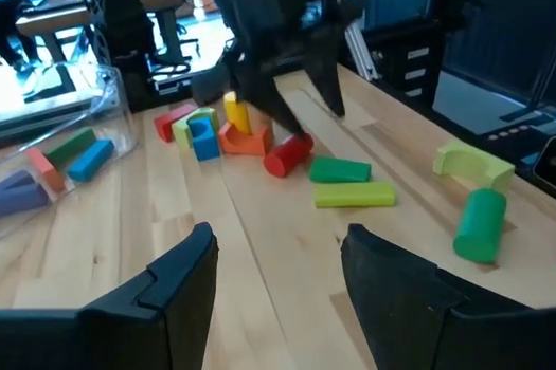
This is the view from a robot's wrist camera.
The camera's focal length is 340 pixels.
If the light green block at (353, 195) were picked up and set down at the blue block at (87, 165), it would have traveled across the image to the left.
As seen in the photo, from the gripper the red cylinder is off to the right.
